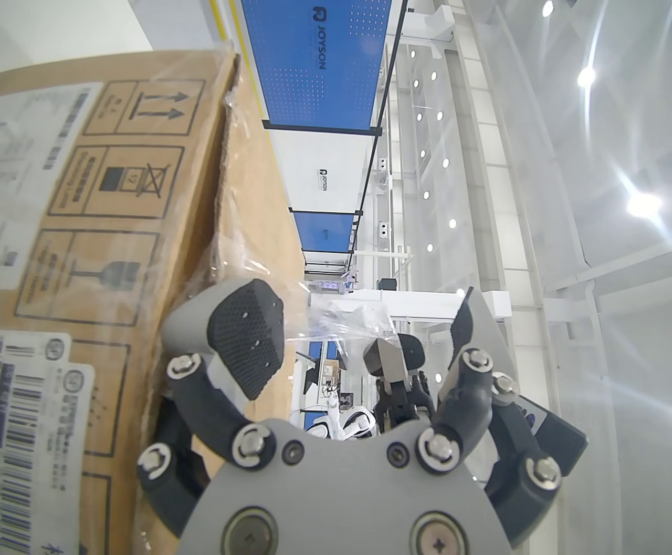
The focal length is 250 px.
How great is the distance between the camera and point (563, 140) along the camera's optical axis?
19.108 feet

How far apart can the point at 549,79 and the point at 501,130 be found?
1758mm

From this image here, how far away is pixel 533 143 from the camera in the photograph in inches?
269.89

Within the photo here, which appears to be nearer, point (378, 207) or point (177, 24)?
point (177, 24)

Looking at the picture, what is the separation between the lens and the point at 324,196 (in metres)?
3.287

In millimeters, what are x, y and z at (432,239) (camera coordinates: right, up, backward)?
(3318, 1379, -9273)

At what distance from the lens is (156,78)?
106 mm

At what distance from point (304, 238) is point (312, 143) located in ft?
6.910

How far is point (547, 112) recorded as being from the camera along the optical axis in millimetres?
6214

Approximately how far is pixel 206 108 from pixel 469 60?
11266 millimetres

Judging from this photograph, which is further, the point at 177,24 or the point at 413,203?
the point at 413,203

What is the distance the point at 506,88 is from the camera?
24.127 feet

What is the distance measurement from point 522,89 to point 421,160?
356.9 cm

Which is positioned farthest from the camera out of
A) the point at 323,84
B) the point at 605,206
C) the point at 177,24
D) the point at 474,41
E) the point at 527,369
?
the point at 474,41

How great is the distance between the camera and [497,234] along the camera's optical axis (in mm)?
7132

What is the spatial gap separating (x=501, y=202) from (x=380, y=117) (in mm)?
6778

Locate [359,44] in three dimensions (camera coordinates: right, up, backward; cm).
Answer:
(11.4, 159.2, -164.3)

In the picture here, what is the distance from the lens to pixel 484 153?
751.0 centimetres

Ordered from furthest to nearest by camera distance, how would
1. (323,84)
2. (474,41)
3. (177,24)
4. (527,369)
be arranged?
(474,41) → (527,369) → (323,84) → (177,24)

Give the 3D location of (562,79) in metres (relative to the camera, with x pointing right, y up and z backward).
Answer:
(5.444, 4.930, -5.601)

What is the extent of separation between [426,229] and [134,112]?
32.445 feet

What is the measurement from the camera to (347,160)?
8.776 feet

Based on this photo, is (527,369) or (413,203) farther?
(413,203)
